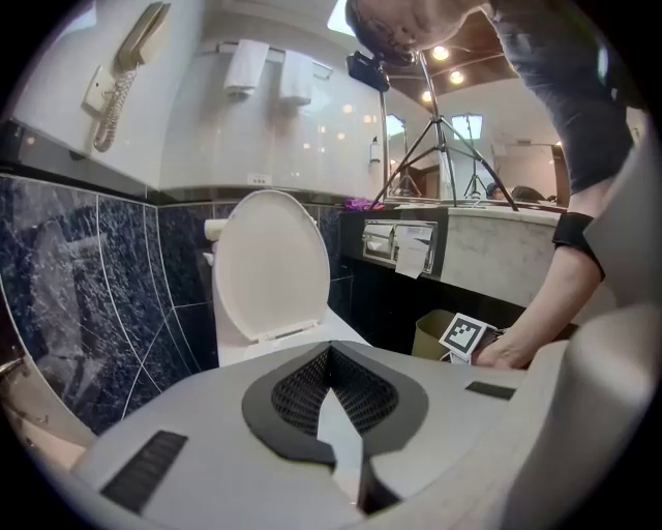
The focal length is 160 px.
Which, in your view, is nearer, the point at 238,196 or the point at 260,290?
the point at 260,290

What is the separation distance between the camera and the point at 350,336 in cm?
45.2

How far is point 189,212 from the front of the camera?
1.516 feet

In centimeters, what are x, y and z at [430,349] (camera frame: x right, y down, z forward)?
(42.8, 35.8, 52.8)

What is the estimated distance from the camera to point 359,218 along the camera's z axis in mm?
689

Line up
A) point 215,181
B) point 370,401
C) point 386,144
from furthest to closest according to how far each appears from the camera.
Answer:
point 386,144 → point 215,181 → point 370,401

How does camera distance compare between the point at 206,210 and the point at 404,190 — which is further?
the point at 404,190

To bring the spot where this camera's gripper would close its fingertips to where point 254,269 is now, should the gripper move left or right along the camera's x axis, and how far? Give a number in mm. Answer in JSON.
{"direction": "left", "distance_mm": 216}

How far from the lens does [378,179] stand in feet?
2.921

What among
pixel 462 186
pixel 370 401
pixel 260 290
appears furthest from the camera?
pixel 462 186

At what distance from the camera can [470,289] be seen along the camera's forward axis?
0.342 meters

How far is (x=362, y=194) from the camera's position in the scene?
85.4 centimetres

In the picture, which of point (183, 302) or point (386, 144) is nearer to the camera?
point (183, 302)

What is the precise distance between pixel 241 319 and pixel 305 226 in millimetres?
347

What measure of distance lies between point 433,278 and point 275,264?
0.496 metres

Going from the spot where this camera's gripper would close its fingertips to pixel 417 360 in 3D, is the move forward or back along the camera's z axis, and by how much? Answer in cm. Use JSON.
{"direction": "back", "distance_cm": 4.0}

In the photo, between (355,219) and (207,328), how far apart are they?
0.848 metres

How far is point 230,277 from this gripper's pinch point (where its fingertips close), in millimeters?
389

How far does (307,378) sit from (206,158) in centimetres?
74.2

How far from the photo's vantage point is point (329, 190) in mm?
745

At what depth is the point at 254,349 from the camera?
1.215 ft

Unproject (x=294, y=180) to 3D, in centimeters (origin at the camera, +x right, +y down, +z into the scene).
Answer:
(-14.7, -36.8, 64.6)

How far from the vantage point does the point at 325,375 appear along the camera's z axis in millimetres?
95

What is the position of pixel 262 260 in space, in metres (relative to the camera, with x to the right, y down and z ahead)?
(-0.191, -0.007, 0.440)

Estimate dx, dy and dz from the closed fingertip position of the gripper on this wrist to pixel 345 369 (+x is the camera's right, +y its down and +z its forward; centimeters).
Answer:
(0.4, 1.2, -2.5)

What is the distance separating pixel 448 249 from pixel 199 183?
34.59 inches

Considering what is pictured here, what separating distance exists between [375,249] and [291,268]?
0.326m
